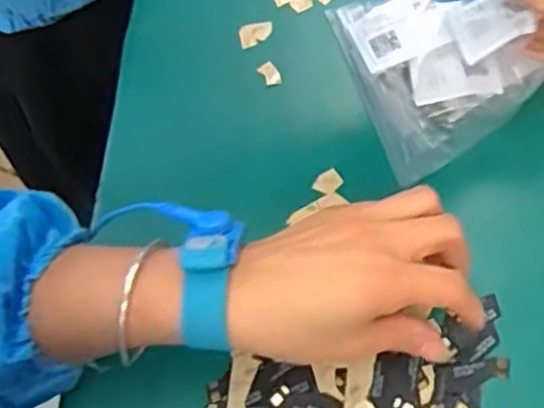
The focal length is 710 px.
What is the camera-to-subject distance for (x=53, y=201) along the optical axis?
405 mm

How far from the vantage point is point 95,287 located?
36.7 cm

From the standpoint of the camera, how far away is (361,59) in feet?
1.55

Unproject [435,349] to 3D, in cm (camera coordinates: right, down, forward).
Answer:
(8.4, 7.4, 36.7)

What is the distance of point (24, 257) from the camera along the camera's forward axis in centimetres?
37.2

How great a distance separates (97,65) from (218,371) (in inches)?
18.95

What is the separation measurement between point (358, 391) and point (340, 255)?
9.6 cm

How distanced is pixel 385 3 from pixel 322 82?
7.4 centimetres

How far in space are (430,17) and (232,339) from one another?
25.4cm

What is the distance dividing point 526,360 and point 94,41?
1.887 feet

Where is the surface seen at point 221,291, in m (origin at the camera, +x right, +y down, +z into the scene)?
(-0.021, 0.039, 0.342)

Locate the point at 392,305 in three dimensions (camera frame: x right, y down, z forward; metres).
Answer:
(0.057, 0.046, 0.332)

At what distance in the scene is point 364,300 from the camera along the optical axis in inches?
12.97

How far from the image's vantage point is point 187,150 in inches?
20.79

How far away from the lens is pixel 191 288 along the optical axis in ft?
1.13

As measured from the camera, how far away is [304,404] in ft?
1.31

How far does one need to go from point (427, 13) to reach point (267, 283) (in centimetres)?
23.3

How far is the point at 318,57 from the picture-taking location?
516mm
